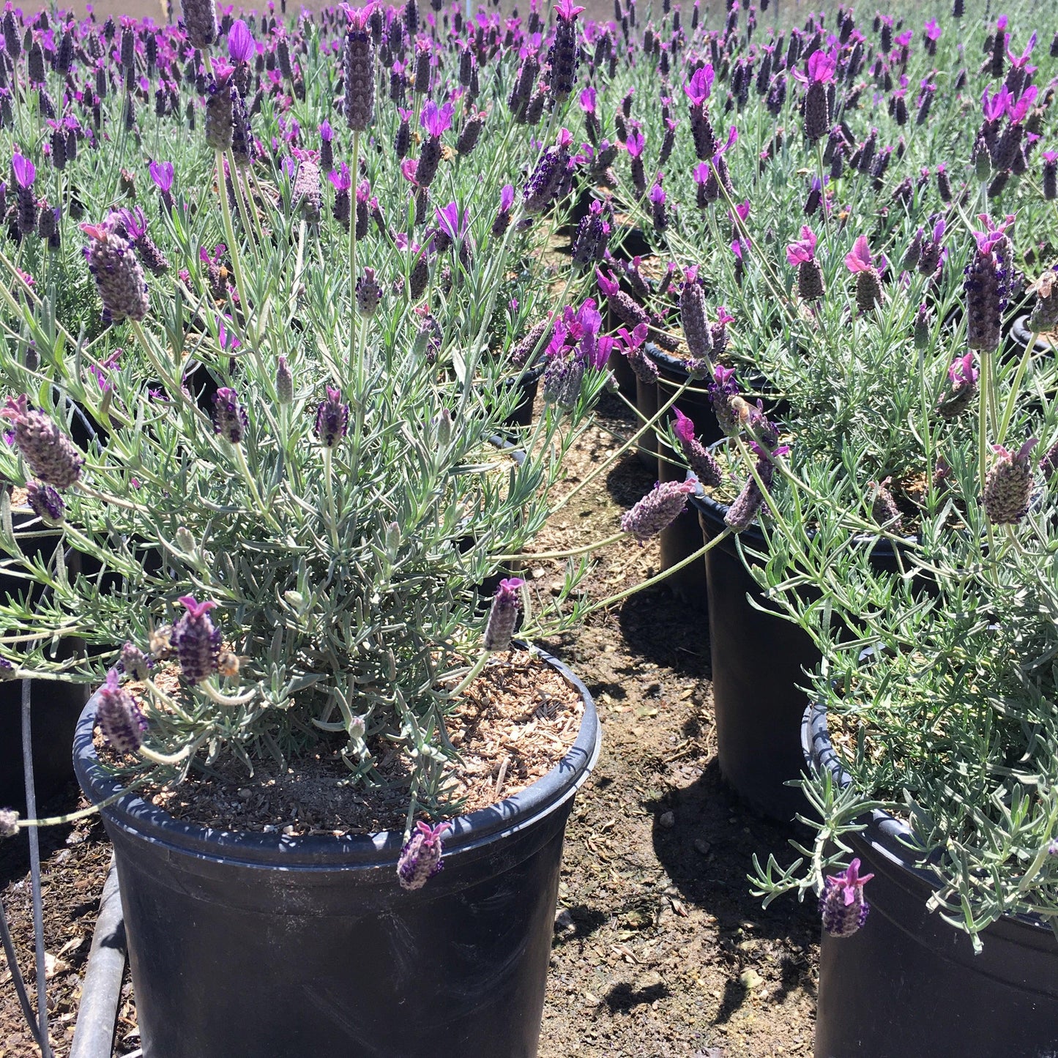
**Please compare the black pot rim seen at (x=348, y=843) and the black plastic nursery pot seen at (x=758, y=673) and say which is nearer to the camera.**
black pot rim

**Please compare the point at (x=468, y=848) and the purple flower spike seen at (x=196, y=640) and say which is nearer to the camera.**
purple flower spike seen at (x=196, y=640)

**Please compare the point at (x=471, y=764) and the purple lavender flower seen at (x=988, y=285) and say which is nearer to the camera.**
purple lavender flower seen at (x=988, y=285)

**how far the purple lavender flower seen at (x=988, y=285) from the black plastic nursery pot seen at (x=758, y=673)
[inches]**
20.6

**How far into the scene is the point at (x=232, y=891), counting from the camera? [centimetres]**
90.7

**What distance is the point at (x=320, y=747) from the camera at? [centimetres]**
103.1

